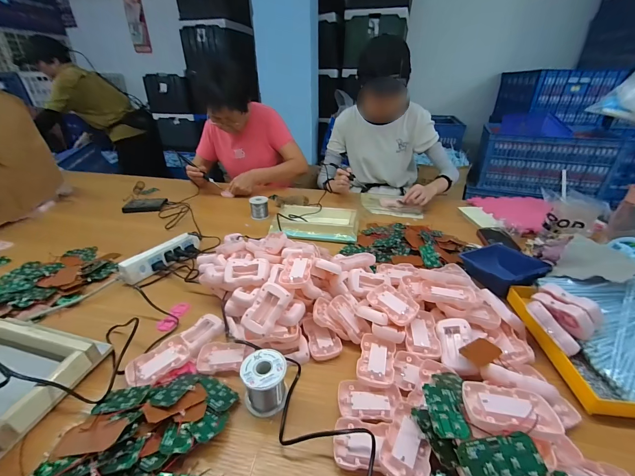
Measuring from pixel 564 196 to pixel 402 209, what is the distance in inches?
17.28

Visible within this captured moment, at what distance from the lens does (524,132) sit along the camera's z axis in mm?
1823

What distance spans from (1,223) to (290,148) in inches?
38.27

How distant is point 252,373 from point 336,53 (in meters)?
2.681

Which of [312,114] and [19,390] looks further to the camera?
[312,114]

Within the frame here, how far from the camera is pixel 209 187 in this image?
1.081 meters

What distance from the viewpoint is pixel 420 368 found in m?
0.419

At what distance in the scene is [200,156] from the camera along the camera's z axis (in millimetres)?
1293

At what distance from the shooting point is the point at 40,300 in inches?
22.69

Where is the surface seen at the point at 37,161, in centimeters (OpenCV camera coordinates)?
(-94.7, -25.8, 95.3)

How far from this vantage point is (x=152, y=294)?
58.3cm

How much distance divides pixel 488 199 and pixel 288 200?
730 millimetres

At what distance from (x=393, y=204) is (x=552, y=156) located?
1.540 metres

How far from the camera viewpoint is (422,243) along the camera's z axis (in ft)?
2.443

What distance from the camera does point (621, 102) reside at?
520 mm

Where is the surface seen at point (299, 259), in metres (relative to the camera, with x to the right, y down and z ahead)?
(-0.034, 0.041, 0.536)

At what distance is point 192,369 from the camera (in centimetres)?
44.5

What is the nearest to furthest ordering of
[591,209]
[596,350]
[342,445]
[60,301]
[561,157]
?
[342,445], [596,350], [60,301], [591,209], [561,157]

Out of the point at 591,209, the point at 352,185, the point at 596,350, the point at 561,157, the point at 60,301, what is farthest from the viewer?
the point at 561,157

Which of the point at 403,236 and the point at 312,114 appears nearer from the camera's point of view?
the point at 403,236

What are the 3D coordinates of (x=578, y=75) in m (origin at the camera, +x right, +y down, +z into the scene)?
(1.792, -1.121, 1.935)

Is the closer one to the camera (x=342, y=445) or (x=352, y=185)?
(x=342, y=445)

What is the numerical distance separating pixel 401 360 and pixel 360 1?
2639 mm
